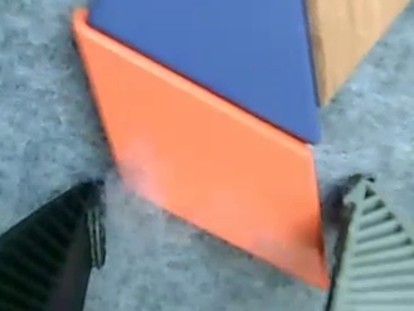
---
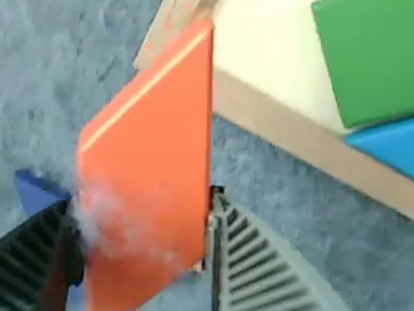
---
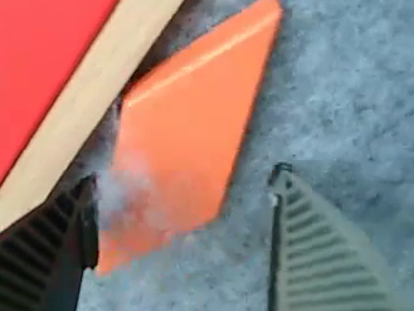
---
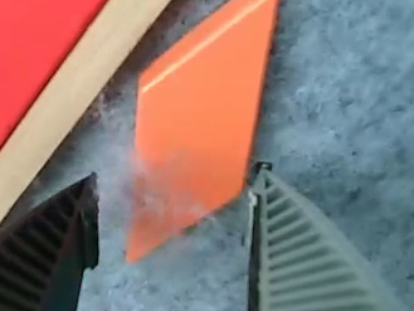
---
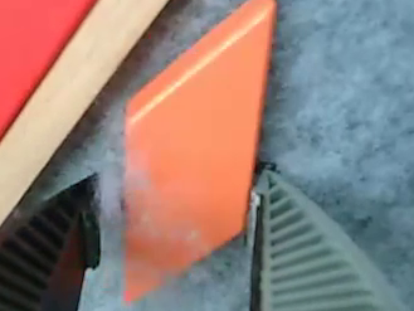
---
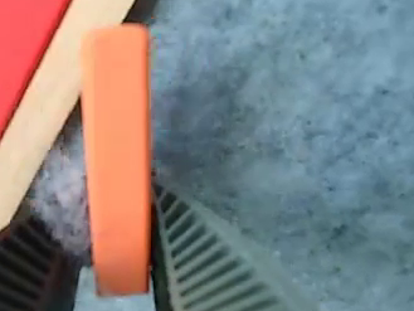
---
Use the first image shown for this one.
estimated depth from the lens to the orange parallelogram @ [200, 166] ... 10.6 centimetres
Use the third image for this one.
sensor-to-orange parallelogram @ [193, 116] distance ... 11.3 centimetres
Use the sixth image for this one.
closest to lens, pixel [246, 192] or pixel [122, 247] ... Pixel [122, 247]
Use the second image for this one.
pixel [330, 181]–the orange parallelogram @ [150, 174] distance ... 7.9 centimetres
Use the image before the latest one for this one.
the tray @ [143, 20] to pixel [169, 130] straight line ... 2.2 centimetres
